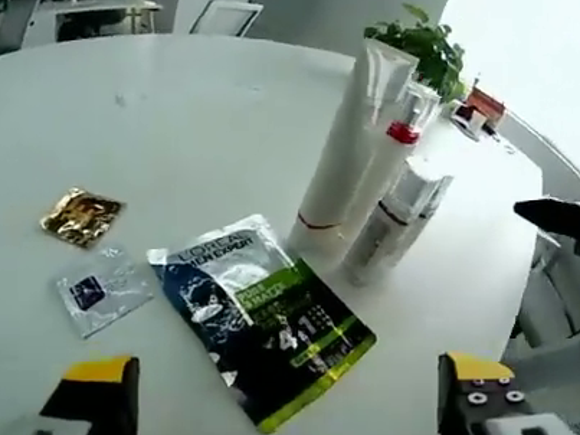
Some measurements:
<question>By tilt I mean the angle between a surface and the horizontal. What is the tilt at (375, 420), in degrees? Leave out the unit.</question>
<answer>0</answer>
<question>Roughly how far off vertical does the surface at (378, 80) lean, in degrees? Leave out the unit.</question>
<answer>9</answer>
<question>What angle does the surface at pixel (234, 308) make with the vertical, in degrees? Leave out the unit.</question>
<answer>88</answer>
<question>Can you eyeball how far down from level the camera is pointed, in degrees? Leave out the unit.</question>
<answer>39</answer>
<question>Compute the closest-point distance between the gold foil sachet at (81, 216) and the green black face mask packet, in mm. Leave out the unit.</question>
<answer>50</answer>
